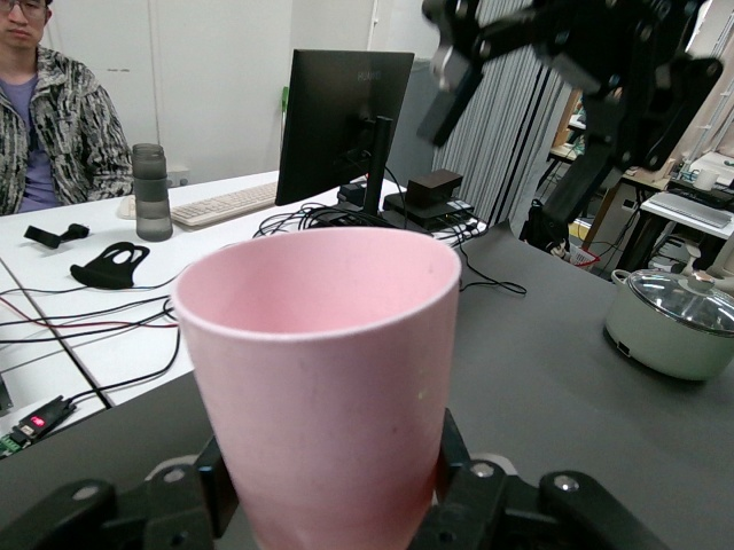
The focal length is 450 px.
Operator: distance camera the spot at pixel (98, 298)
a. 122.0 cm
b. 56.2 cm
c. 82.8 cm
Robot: c
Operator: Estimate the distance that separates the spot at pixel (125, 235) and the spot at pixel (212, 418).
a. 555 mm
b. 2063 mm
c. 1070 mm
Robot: c
